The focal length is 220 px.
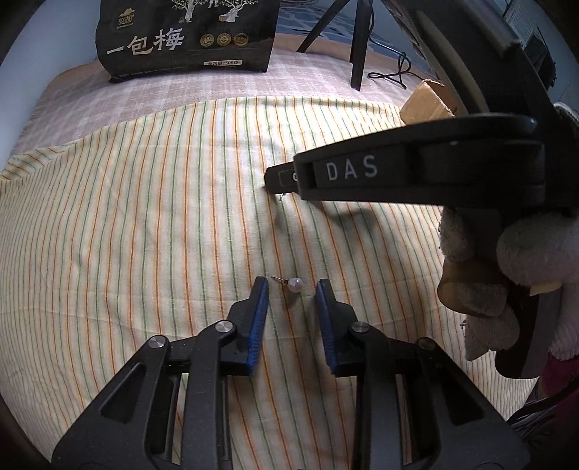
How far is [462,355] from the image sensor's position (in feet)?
0.400

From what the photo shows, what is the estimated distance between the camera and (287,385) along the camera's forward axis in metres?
0.101

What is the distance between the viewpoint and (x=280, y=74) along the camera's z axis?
0.230 meters

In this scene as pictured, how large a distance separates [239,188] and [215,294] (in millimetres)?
71

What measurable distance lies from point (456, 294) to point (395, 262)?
7.3 centimetres

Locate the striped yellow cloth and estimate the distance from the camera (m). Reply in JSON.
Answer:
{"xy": [145, 217], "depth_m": 0.122}

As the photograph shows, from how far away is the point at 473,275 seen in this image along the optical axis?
0.222 ft

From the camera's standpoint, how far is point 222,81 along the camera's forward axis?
200 millimetres

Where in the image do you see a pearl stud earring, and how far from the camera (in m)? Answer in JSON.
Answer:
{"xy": [294, 285], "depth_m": 0.123}

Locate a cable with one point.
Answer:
(396, 77)

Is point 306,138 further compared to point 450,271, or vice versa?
point 306,138

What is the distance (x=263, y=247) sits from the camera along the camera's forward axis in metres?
0.132

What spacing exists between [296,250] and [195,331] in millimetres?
76

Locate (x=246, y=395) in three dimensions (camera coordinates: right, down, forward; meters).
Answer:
(-0.023, 0.090, 0.094)

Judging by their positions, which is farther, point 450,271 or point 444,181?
point 450,271

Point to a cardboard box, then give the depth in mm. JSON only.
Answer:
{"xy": [427, 103], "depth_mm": 181}

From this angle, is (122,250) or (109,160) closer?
(122,250)

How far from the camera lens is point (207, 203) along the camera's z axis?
0.446 ft

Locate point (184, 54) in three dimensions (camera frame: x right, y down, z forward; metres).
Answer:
(-0.123, -0.204, 0.179)

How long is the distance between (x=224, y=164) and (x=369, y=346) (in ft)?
0.467

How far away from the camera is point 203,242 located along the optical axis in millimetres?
125
